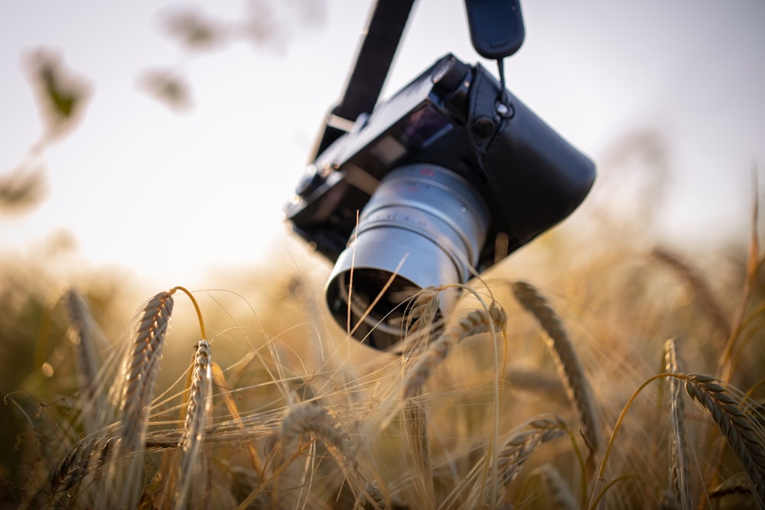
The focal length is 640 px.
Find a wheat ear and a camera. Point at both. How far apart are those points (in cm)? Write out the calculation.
Wheat ear: pixel (563, 359), depth: about 26.0 cm
Camera: pixel (431, 196), depth: about 29.2 cm
Gap in the image plane: about 8.7 cm
Depth gap = 29.2 - 26.0 = 3.2 cm
Straight-line distance = sqrt(gap in the image plane^2 + depth gap^2) = sqrt(8.7^2 + 3.2^2) = 9.3 cm
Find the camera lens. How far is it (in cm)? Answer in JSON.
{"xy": [407, 251], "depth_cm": 26.1}
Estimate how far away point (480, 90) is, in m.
0.290
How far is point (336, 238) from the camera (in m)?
0.365
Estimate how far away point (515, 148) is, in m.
0.295
